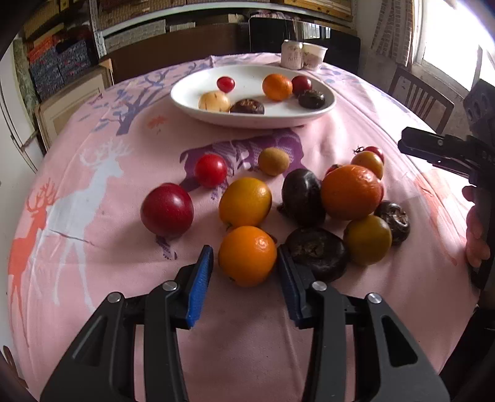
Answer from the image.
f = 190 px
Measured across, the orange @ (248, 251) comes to thirty-four millimetres.
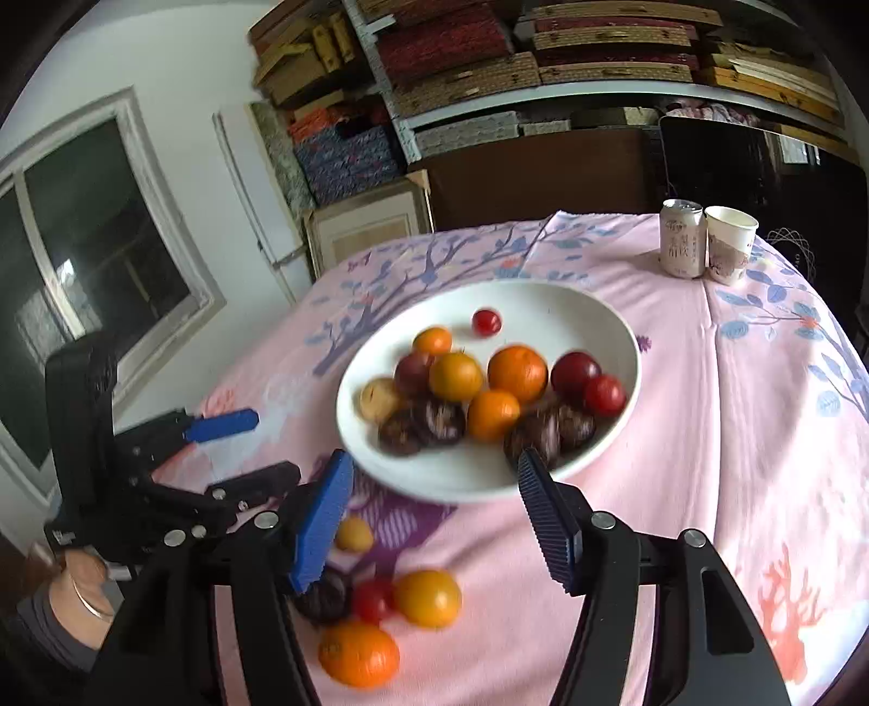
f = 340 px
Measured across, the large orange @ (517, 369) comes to forty-five millimetres.
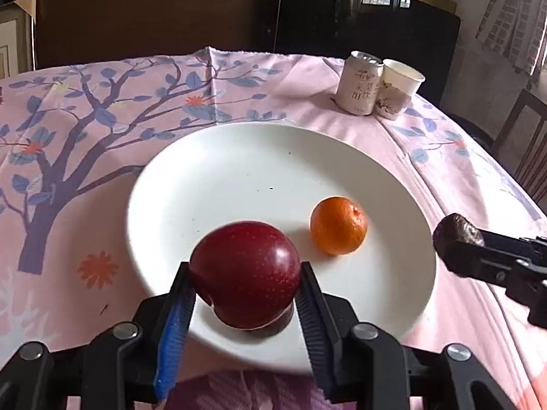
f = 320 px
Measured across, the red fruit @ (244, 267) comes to thirty-seven millimetres.
